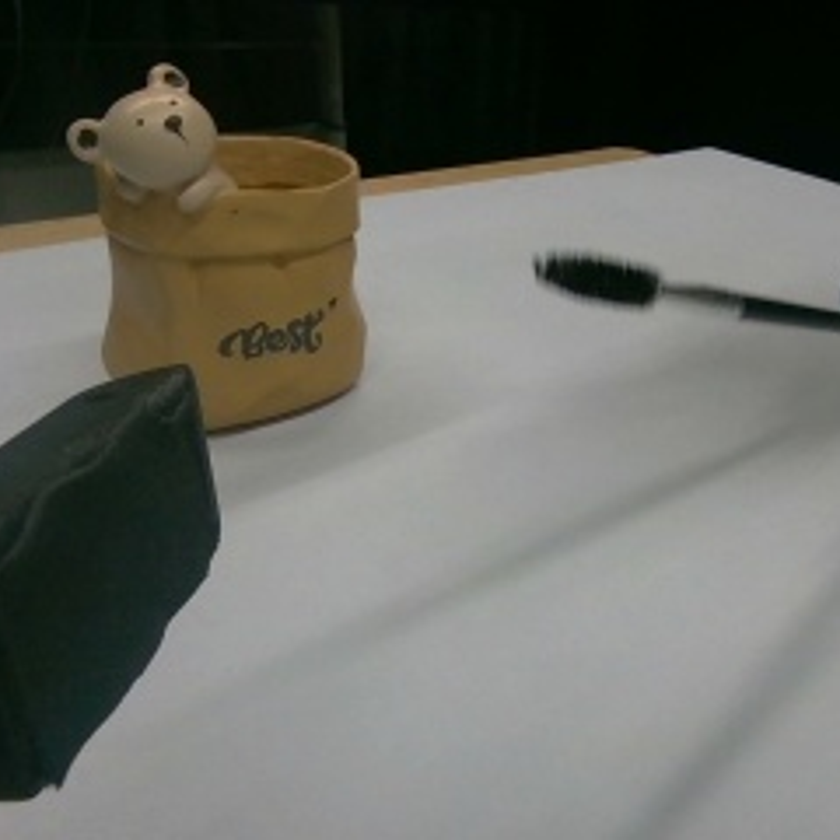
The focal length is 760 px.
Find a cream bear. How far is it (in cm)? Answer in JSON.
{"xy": [152, 138], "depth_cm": 18.9}
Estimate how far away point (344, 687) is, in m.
0.166
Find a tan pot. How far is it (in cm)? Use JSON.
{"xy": [236, 306], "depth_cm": 22.2}
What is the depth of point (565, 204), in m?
0.510
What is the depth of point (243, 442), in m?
0.242
